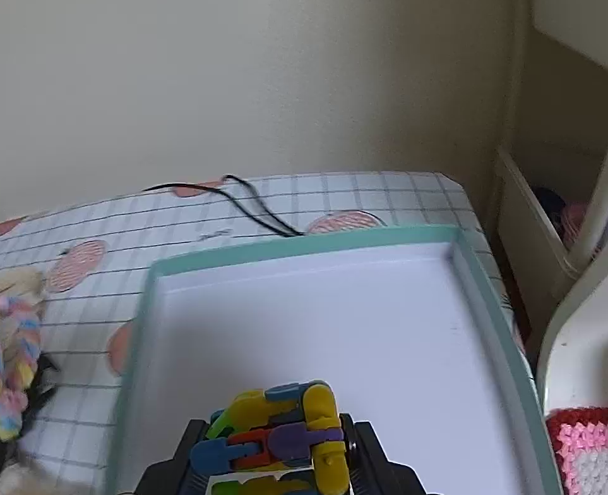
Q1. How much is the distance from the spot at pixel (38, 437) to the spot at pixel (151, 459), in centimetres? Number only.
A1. 9.9

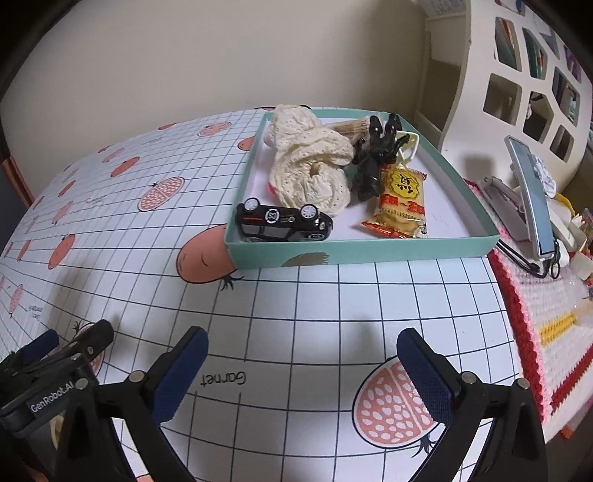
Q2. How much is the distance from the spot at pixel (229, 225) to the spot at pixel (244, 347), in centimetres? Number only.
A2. 8.5

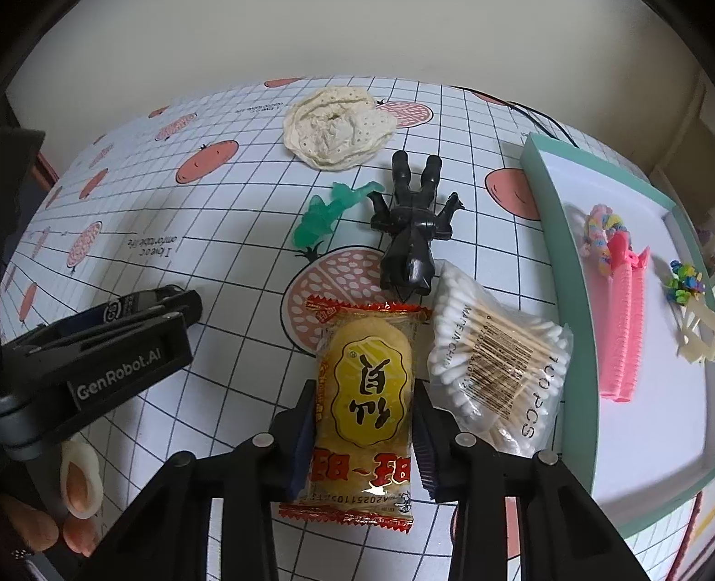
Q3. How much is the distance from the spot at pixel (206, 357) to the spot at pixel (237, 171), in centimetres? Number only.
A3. 16.1

